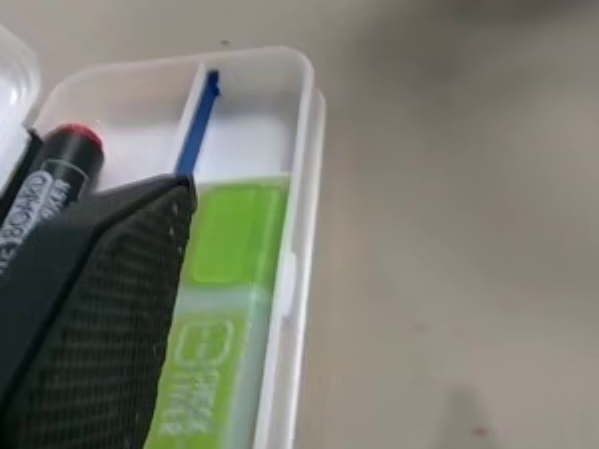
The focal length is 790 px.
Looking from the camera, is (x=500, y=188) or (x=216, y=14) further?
(x=216, y=14)

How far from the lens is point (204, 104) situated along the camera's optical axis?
0.844ft

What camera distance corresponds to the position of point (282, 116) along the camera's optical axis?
251 mm

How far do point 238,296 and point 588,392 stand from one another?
0.268ft

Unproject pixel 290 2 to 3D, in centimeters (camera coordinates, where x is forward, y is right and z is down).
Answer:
(30.7, -0.4, -8.7)

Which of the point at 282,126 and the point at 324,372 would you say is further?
the point at 282,126

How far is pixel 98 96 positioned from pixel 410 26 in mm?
111

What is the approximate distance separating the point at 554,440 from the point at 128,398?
0.109 m

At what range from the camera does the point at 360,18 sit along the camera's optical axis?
0.291 metres

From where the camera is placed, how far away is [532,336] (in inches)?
7.18

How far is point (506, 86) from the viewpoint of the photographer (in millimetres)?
249

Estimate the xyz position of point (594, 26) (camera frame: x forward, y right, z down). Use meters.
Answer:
(0.263, 0.103, -0.070)

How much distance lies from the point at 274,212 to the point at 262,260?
0.015 m

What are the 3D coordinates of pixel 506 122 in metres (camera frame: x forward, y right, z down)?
(0.236, 0.063, -0.031)

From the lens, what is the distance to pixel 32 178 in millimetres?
229

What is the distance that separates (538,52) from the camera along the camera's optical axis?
258 mm

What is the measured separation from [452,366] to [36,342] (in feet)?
0.424

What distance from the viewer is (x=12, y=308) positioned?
0.233 feet

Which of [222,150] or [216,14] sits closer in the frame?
[222,150]

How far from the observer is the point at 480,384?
176 millimetres

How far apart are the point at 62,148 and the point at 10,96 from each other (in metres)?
0.037

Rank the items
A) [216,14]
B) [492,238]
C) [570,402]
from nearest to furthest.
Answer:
[570,402]
[492,238]
[216,14]

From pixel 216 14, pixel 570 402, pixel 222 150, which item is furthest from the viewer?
pixel 216 14
